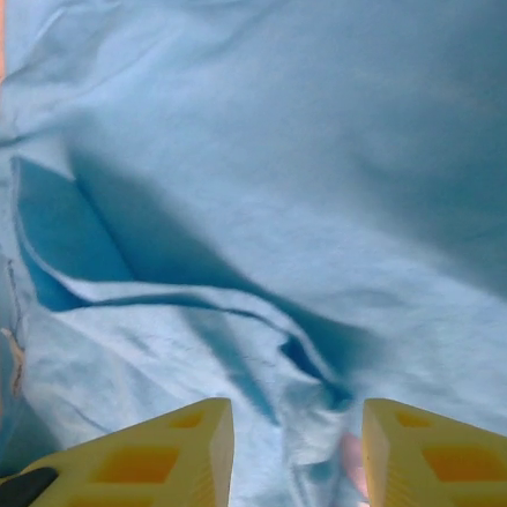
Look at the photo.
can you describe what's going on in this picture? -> light blue material fills almost the whole view, with a folded edge running across the left and middle. two yellow gripper fingers reach in from the bottom corners with a gap between them. a bit of something pinkish shows next to the right finger.
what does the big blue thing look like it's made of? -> it looks like it's made of soft woven fabric.
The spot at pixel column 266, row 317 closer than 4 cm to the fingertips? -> no
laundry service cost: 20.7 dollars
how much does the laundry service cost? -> the laundry service costs 20.7 dollars.
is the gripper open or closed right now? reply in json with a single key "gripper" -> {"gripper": "open"}
